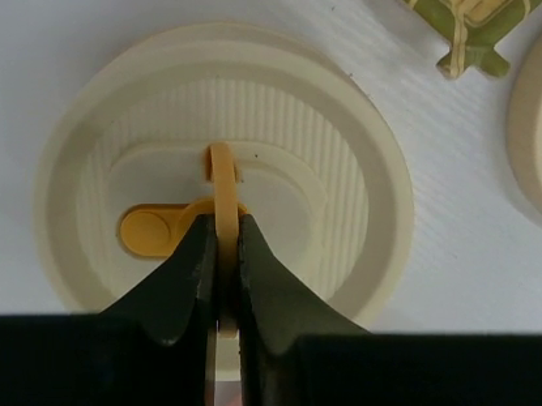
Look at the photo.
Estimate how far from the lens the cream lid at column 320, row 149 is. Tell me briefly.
Looks like 14.9 centimeters.
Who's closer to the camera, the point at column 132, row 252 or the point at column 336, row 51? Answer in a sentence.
I'd say the point at column 132, row 252.
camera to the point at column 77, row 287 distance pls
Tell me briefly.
About 16.0 centimeters from the camera.
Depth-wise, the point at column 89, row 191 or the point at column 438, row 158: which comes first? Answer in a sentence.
I'd say the point at column 89, row 191.
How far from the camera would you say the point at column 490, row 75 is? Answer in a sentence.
That's 17.6 centimeters.
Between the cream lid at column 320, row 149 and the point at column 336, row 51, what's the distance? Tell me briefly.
Somewhere around 6.7 centimeters.
